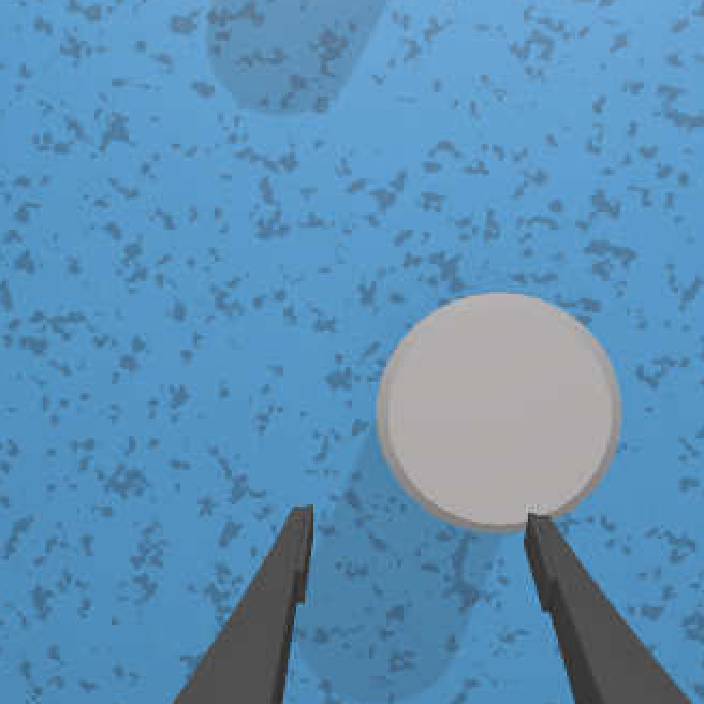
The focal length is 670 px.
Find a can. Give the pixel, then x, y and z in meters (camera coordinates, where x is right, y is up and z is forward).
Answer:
[499, 413], at (0.044, -0.019, 0.199)

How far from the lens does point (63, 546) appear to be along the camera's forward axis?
0.34m

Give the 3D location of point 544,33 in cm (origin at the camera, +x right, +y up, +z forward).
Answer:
(8.5, 13.9, 30.0)

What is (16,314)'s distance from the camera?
1.100ft

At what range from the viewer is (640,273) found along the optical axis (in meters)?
0.30

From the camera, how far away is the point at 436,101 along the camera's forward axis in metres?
0.31

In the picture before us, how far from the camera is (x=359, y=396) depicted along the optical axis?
0.32 metres

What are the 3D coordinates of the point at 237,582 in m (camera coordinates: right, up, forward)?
(-0.056, -0.114, 0.325)

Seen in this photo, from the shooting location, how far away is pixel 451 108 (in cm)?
30.6

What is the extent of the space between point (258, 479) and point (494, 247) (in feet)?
0.51

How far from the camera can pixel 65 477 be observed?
1.098 ft

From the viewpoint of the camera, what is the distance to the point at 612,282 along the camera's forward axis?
0.30 m
